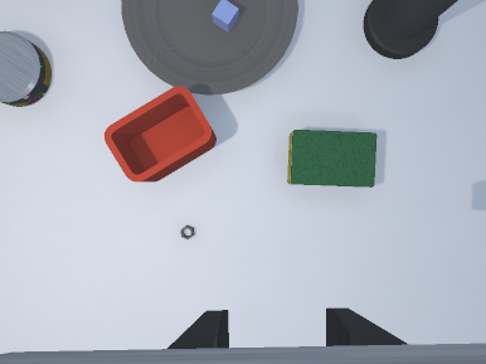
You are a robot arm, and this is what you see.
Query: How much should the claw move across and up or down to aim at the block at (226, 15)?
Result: left 0.036 m, then up 0.249 m
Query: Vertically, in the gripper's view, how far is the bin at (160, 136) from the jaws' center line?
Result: up 0.104 m
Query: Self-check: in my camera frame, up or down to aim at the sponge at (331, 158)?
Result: up
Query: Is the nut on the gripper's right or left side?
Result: left
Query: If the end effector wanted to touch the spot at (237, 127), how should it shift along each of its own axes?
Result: left 0.023 m, then up 0.117 m, then forward 0.349 m
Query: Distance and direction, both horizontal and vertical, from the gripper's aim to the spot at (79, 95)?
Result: left 0.228 m, then up 0.159 m
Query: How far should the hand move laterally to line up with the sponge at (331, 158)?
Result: right 0.093 m
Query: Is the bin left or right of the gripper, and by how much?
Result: left 0.123 m
